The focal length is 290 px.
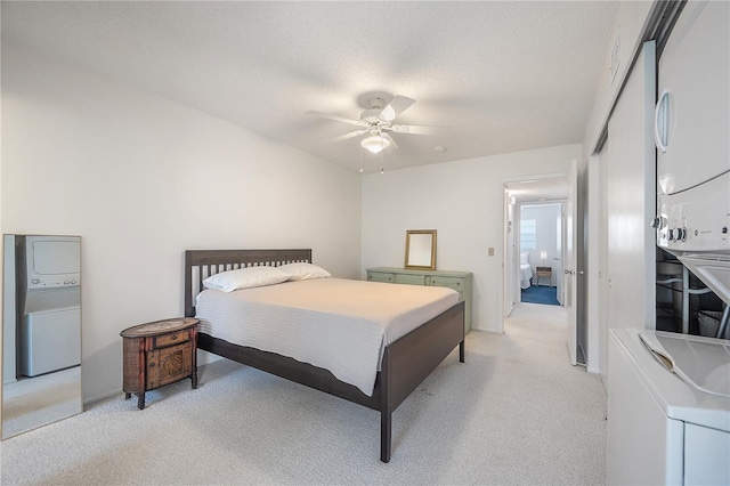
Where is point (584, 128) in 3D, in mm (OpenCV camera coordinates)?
(2354, -1229, 3121)

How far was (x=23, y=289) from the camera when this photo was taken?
77.1 inches

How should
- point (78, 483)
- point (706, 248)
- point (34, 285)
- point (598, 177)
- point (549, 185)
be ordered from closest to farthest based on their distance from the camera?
1. point (706, 248)
2. point (78, 483)
3. point (34, 285)
4. point (598, 177)
5. point (549, 185)

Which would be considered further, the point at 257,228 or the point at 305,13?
the point at 257,228

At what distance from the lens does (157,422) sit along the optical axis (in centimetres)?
198

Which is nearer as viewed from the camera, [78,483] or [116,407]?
[78,483]

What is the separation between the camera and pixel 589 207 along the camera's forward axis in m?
2.79

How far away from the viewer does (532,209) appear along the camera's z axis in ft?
27.4

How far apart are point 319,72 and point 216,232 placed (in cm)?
191

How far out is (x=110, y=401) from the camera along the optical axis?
2262 mm

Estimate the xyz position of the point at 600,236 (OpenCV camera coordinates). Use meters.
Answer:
(2.10, -0.06, 2.60)

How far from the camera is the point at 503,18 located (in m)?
1.65

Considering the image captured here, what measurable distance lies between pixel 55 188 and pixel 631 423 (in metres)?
3.36

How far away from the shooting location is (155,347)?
2.20 metres

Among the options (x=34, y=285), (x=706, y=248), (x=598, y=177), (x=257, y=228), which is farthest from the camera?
(x=257, y=228)

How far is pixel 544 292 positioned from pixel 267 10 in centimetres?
796

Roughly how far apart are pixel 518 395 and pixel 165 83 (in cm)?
384

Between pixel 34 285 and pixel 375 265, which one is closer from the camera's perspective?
pixel 34 285

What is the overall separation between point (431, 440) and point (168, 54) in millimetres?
3105

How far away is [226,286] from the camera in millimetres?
2666

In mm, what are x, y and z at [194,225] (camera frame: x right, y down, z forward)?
(-1687, -175, 2881)

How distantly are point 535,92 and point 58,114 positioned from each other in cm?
365

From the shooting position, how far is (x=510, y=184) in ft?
14.0
